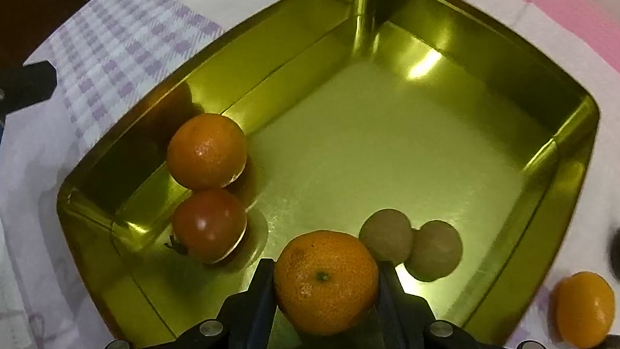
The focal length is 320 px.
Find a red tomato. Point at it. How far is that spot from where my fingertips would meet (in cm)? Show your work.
Where the fingertips would meet: at (327, 274), depth: about 12.9 cm
Red tomato: at (210, 222), depth: about 12.8 cm
Forward = object depth - fingertip depth = 12.8 - 12.9 = -0.1 cm
Right of the fingertips: about -5.0 cm
Down from the fingertips: about -2.1 cm
Distance = sqrt(forward^2 + right^2 + down^2) = sqrt((-0.1)^2 + (-5.0)^2 + (-2.1)^2) = 5.4 cm
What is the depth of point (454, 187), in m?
0.159
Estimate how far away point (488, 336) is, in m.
0.097
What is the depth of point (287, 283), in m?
0.110
